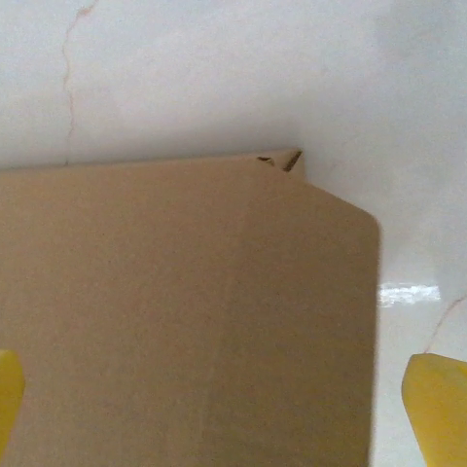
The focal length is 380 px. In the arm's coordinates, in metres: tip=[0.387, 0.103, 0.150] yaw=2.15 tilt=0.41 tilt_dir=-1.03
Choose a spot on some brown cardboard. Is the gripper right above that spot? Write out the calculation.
Brown cardboard: pixel (184, 304)
Going straight down, the gripper lands at: (258, 290)
Gap right in the image ≈ -0.024 m
Gap up in the image ≈ -0.009 m
Image right, in the arm's axes = (cos(yaw), sin(yaw)) = (cos(2.15), sin(2.15)) = (-0.547, 0.837)
Image up, in the arm's axes = (-sin(yaw), cos(yaw)) = (-0.837, -0.547)
Move = gap right × image right + gap up × image up = -0.024 × (-0.547, 0.837) + (-0.009) × (-0.837, -0.547) = (0.021, -0.015) m
New position = tip + move = (0.387, 0.103) + (0.021, -0.015) = (0.408, 0.088) m
Distance to move = √(0.021² + (-0.015)²) = 0.026 m
Lined up (within 0.02 m)? 0.026 ≥ 0.02, so no
